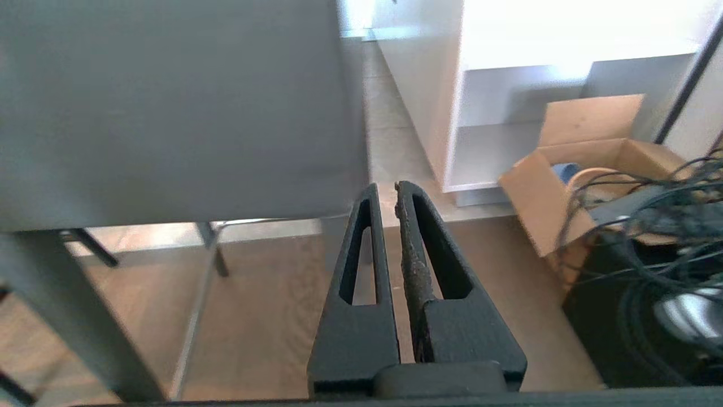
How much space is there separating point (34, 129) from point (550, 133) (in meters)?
0.966

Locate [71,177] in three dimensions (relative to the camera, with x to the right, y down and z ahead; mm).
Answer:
(-226, -23, 278)

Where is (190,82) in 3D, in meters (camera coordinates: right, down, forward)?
(-0.113, -0.081, 0.235)

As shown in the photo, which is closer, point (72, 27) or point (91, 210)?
point (72, 27)

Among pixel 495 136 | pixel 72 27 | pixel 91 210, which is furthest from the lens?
pixel 495 136

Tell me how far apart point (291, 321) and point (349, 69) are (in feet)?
2.333

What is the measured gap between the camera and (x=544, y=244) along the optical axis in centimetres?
76.2

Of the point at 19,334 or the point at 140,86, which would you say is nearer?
the point at 140,86

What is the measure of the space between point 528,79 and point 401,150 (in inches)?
18.86

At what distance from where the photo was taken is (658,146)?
921 millimetres

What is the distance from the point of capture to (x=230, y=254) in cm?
100.4

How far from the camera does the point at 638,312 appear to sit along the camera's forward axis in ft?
1.868

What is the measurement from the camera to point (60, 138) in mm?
256

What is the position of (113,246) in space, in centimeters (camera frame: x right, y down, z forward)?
(-72.4, 11.6, 104.4)

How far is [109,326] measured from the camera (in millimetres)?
451

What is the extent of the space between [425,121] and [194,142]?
951mm

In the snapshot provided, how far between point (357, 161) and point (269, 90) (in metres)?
0.085

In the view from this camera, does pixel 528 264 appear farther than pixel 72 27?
Yes

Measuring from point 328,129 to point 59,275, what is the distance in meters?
0.345

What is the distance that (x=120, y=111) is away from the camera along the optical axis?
24.5 centimetres

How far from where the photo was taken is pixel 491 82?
114.4 cm

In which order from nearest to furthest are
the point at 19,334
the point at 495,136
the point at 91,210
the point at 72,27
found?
the point at 72,27
the point at 91,210
the point at 19,334
the point at 495,136

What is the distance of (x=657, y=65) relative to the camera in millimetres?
908
